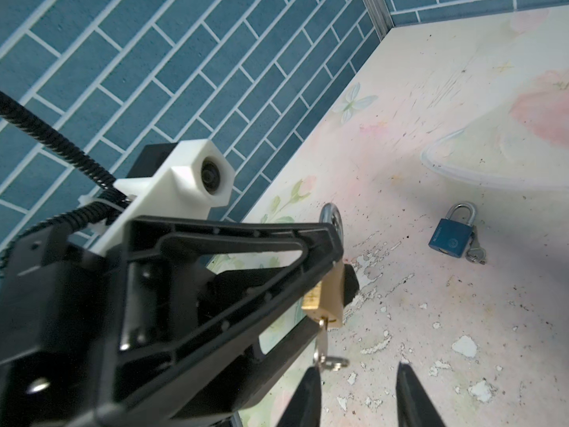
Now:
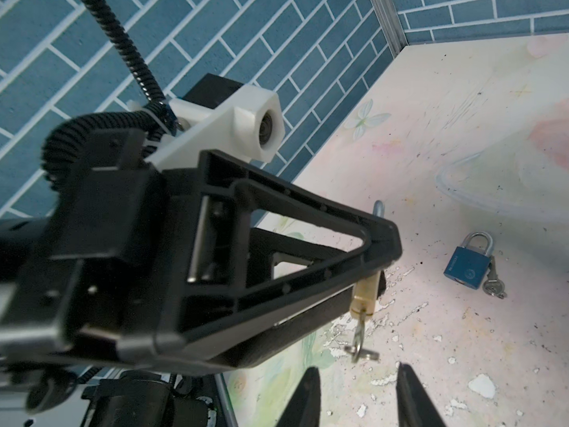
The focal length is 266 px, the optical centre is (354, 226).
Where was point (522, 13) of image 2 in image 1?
out of view
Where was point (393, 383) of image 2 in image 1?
[381, 350]
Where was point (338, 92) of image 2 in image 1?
[326, 77]
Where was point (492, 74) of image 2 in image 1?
[475, 51]
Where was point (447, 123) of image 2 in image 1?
[432, 102]
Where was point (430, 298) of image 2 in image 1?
[416, 269]
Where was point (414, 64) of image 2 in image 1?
[400, 46]
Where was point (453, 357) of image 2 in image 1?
[438, 322]
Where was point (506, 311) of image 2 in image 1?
[487, 276]
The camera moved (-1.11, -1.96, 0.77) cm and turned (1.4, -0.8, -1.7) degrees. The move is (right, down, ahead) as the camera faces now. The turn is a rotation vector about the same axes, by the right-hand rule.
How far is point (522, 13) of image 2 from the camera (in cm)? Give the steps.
In image 1: out of view, so can't triangulate
Depth ≈ 45.6 cm
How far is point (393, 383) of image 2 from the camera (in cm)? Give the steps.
In image 1: (381, 350)
Lens distortion: small, but non-square pixels can throw off triangulation
Depth ≈ 28.3 cm
